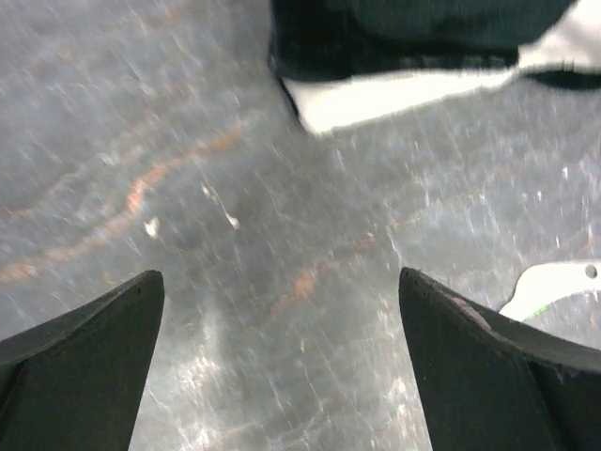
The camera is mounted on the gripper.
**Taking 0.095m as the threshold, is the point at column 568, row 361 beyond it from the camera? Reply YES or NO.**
NO

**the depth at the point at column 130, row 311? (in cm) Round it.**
12cm

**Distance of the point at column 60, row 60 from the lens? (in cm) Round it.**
24cm

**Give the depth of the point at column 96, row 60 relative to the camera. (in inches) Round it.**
9in

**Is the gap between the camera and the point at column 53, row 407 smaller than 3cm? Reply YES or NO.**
NO

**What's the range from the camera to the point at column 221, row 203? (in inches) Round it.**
10in

